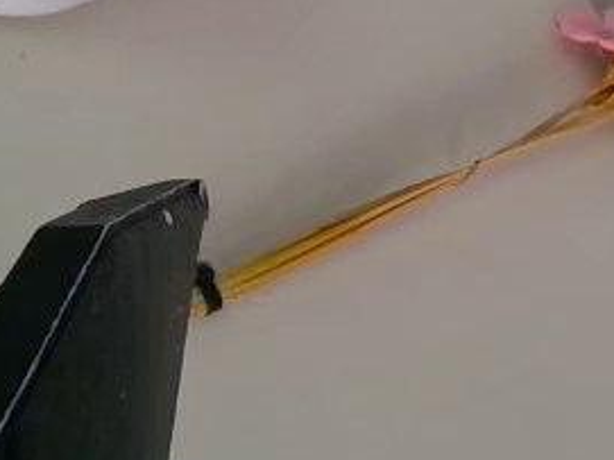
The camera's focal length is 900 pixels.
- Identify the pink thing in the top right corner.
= It looks like part of a pink flower, possibly artificial.
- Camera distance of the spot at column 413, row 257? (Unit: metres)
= 0.319
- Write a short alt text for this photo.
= Black gripper finger beside a bundle of yellow stems
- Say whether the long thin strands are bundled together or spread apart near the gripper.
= They are bundled together near the gripper.
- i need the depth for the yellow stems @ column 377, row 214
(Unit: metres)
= 0.313
